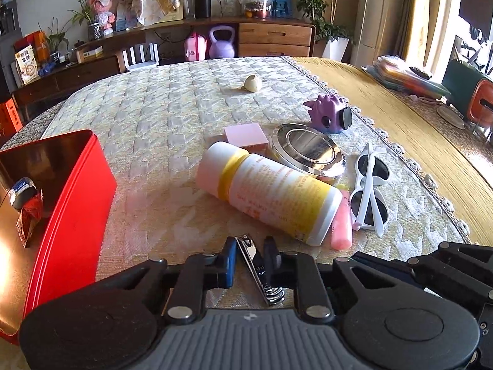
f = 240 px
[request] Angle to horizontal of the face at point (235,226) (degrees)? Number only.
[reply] 0
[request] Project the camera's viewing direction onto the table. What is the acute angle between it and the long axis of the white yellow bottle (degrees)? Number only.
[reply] 58
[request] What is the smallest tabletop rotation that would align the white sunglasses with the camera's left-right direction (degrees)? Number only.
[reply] 65
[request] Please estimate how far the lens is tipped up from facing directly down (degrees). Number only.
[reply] 44
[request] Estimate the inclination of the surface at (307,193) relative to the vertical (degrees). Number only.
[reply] 79
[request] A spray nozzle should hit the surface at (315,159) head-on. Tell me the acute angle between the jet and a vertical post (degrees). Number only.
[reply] 11
